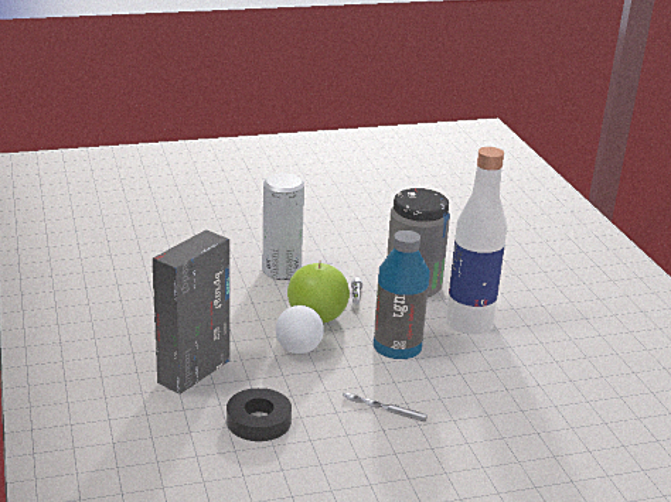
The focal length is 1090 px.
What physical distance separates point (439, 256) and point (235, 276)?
27.1 centimetres

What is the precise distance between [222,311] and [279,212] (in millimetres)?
209

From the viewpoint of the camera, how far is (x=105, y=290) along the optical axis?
4.587ft

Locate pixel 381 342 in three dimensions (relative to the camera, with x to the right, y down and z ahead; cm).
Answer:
(5.4, 10.9, 129.1)

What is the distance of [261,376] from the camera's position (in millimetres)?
1247

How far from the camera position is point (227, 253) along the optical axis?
3.933ft

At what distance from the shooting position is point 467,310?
52.47 inches

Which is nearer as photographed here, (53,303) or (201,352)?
(201,352)

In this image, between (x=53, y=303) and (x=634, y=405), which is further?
(x=53, y=303)

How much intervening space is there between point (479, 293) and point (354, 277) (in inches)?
7.95

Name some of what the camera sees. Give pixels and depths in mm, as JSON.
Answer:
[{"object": "can", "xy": [282, 225], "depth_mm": 1399}, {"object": "bottle", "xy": [401, 299], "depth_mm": 1252}]

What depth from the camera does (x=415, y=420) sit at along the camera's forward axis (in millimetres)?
1189

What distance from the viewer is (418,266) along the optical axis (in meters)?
1.247

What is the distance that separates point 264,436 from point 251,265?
1.240 feet

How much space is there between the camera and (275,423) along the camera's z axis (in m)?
1.142

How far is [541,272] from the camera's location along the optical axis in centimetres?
149.4

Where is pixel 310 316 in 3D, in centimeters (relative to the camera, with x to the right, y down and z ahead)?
(-2.9, 7.6, 126.8)

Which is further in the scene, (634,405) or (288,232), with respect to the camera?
(288,232)
